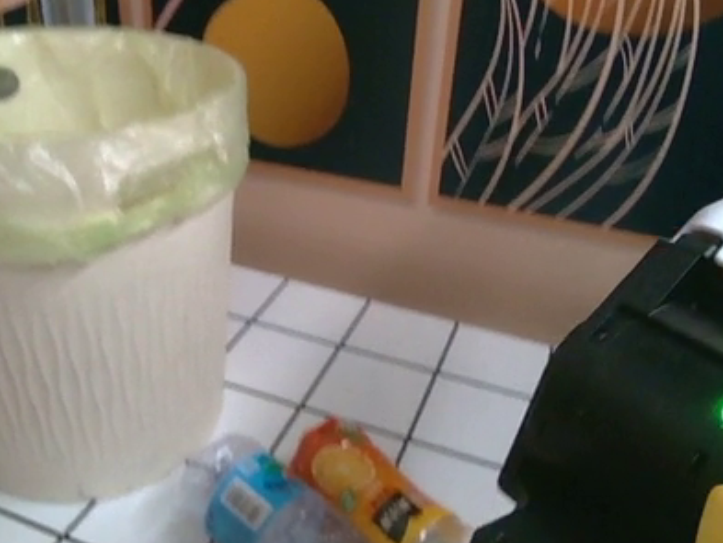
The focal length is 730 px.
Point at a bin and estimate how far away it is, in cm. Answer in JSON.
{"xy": [43, 175], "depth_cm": 39.1}
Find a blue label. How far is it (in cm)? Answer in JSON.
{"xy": [254, 490], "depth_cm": 48.2}
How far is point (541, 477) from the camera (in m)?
0.201
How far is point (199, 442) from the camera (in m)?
0.601
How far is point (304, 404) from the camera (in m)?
0.661
